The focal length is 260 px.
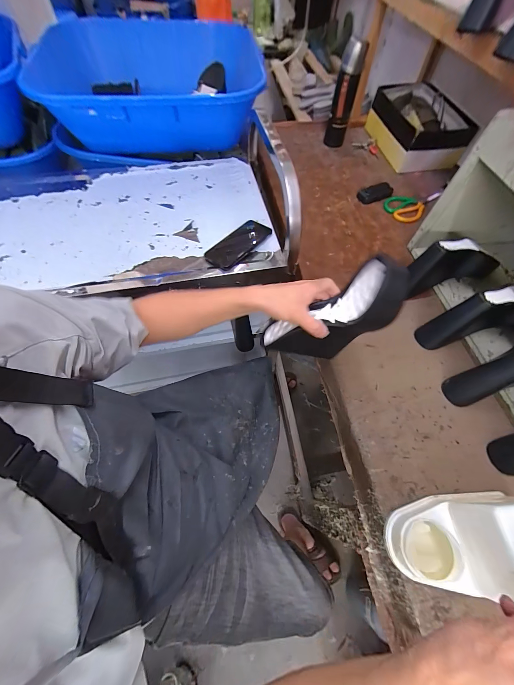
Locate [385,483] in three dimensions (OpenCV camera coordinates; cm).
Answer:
(20.4, 22.3, 41.0)

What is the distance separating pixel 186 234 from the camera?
0.629 m

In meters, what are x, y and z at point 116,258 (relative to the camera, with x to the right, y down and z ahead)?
(-0.314, -0.188, 0.579)

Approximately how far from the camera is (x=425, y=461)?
0.428 metres

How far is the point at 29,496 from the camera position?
189 mm

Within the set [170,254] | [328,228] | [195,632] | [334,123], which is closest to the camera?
[195,632]

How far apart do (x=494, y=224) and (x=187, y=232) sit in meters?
0.719

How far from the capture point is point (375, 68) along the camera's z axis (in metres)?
1.145

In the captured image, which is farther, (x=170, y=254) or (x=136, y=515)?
(x=170, y=254)

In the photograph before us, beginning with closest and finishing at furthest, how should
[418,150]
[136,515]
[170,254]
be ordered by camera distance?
[136,515]
[170,254]
[418,150]

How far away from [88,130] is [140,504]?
939 millimetres

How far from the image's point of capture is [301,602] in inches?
19.06

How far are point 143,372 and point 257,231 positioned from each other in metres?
0.691

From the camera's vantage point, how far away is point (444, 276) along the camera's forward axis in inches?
21.62

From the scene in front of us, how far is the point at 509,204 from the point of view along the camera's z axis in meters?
0.550

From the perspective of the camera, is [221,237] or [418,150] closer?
[221,237]

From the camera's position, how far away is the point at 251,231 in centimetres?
61.3

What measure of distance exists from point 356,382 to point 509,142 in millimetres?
457

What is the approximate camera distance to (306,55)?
126.5cm

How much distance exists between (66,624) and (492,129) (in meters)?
0.803

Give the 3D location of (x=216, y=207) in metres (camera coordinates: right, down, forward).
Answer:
(-0.107, -0.358, 0.687)

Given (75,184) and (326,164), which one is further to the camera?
(326,164)

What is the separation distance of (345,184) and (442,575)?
90.4cm
